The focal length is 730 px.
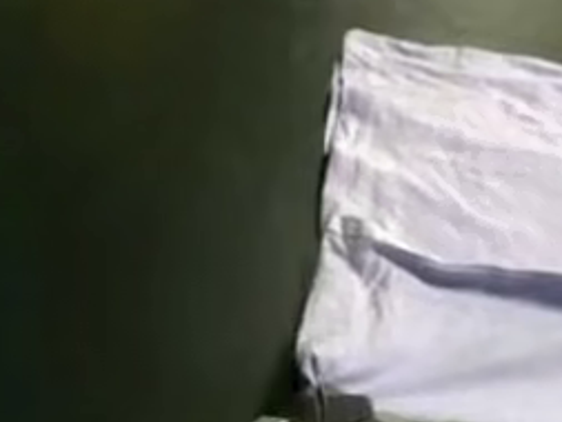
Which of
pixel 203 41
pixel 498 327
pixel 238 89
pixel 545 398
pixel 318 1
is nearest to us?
pixel 545 398

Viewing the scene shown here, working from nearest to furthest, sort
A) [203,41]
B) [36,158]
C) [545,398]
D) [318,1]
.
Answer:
[545,398] → [36,158] → [203,41] → [318,1]

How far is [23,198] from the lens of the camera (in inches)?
12.85

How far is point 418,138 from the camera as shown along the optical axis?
0.381 m

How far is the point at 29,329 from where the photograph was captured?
0.864ft

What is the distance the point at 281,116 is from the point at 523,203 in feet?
0.451

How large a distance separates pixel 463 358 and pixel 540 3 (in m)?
0.391

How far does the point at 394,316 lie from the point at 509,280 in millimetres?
54

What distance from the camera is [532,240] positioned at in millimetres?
318

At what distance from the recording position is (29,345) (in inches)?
10.14

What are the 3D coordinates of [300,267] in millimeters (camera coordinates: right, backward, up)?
(8, -302, -24)

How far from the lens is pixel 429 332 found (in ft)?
0.888

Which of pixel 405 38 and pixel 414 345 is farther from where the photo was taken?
pixel 405 38

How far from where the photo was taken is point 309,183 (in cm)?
35.2

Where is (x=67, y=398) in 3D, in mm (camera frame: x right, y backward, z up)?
(-70, -240, -62)

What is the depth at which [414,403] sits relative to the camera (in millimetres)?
260

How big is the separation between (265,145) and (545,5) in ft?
1.006

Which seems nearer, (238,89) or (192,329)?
(192,329)

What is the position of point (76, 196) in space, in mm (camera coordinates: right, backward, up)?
(-92, -331, 6)

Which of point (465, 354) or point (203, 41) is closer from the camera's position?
point (465, 354)

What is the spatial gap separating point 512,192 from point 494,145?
42mm

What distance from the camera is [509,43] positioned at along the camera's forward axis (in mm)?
502

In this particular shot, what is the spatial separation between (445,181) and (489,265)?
65mm
